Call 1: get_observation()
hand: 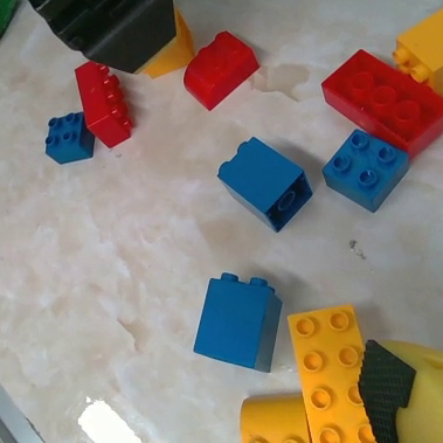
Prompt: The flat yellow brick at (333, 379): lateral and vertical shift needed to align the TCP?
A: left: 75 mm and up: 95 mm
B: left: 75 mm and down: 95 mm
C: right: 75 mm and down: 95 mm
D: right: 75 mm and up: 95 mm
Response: C

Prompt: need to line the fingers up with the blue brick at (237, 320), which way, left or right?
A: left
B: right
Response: B

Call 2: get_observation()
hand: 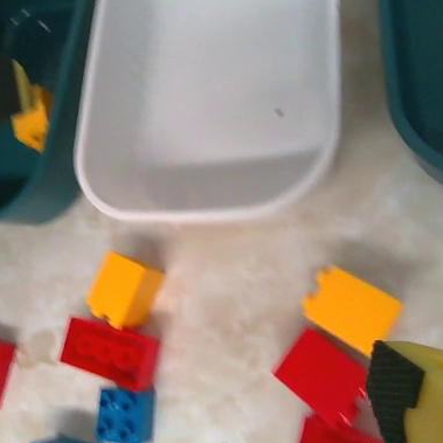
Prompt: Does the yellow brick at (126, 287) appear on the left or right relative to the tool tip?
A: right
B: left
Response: B

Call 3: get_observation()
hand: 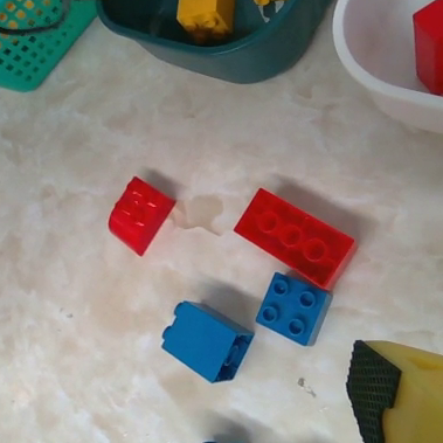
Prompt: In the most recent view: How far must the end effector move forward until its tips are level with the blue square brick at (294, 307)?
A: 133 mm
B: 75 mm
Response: A

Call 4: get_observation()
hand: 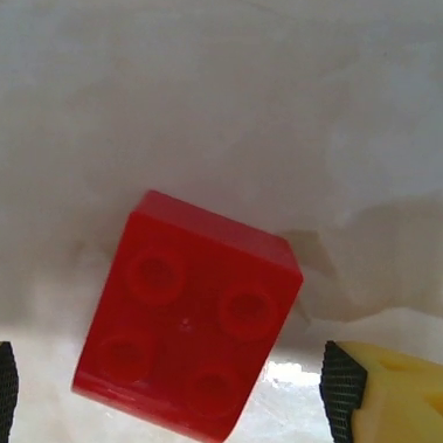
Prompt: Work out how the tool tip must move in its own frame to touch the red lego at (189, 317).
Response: Right: 3 mm, up: 19 mm and back: 7 mm

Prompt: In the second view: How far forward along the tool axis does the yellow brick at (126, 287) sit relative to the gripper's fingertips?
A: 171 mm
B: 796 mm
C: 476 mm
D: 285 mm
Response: A

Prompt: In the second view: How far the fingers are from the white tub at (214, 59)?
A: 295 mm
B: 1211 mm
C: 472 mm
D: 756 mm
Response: A

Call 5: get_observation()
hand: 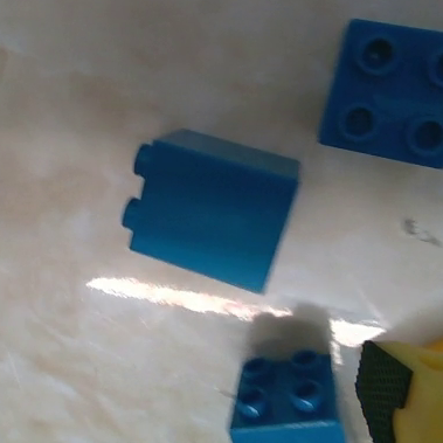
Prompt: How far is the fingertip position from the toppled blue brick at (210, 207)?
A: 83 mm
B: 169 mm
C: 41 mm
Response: C

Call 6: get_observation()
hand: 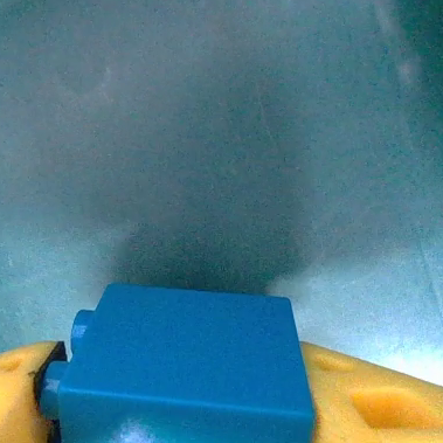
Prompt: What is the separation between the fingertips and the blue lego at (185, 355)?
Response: 21 mm

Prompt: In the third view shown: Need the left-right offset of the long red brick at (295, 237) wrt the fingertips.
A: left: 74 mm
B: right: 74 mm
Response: B

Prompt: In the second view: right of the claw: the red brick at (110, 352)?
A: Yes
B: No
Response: B

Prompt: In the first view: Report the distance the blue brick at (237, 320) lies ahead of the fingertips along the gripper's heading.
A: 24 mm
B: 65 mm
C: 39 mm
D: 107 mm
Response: D

